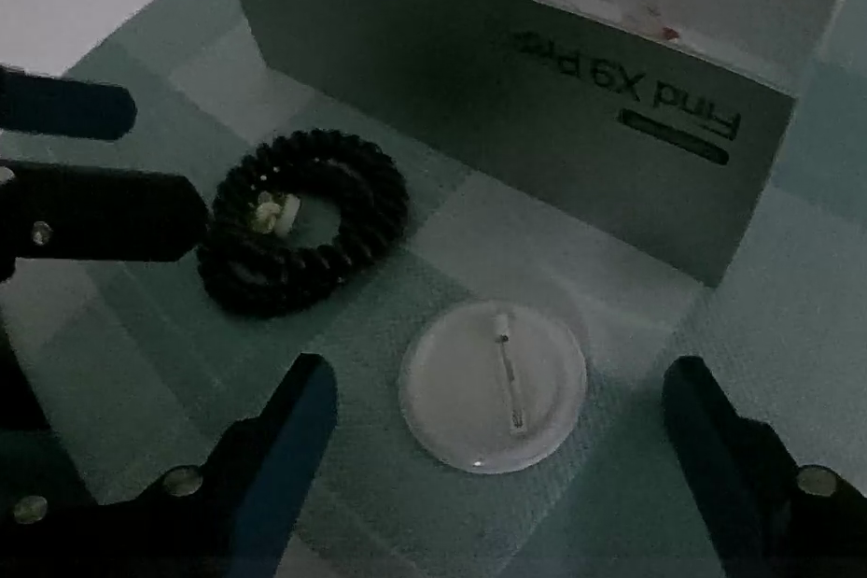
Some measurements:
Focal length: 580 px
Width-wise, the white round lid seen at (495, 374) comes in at 0.040 m.
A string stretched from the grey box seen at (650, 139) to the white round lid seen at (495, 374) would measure 0.061 m.
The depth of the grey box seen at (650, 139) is 0.114 m.
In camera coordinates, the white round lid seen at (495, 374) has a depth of 0.125 m.
